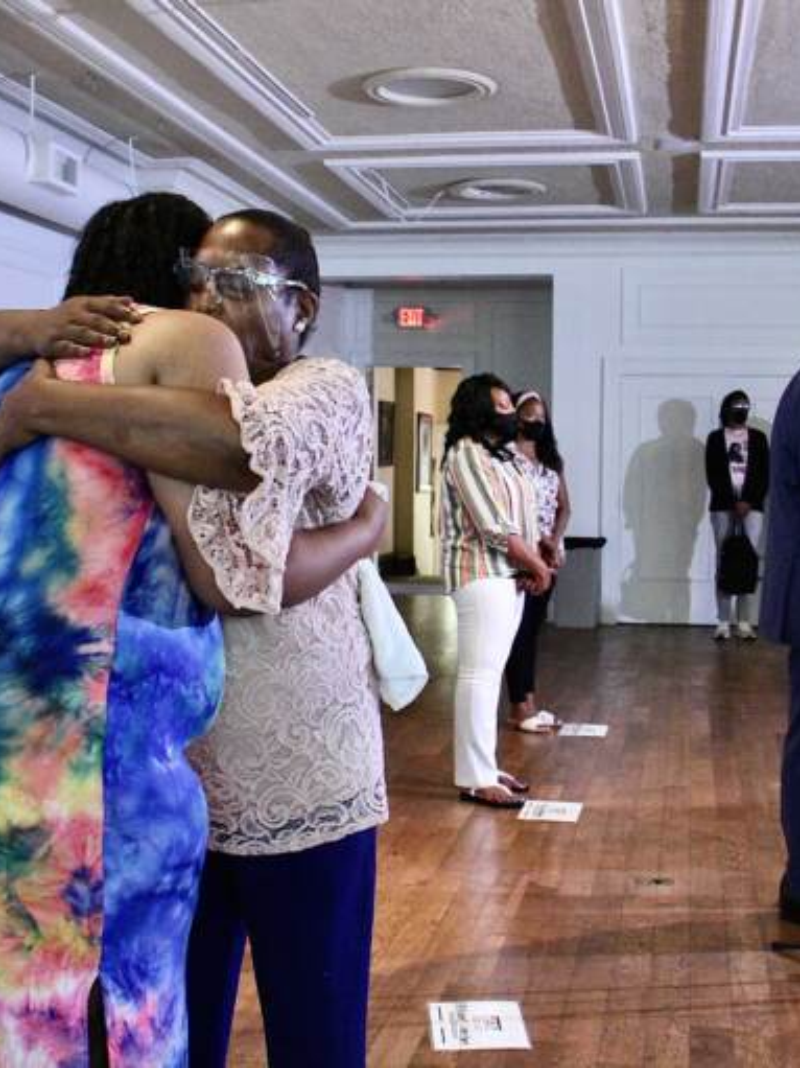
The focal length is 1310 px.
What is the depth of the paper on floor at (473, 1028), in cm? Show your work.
Edges: (429, 1027), (525, 1024)
Real size ≈ 20.5 cm
Apparent size = √((525 − 429)² + (1027 − 1024)²) = 96 px
Depth = focal length × real size ÷ apparent size = 1310 × 20.5 ÷ 96 = 279.7 cm
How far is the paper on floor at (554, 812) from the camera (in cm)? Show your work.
Edges: (519, 810), (582, 813)
Real size ≈ 21.8 cm
Apparent size = √((582 − 519)² + (813 − 810)²) = 63 px
Depth = focal length × real size ÷ apparent size = 1310 × 21.8 ÷ 63 = 453.3 cm
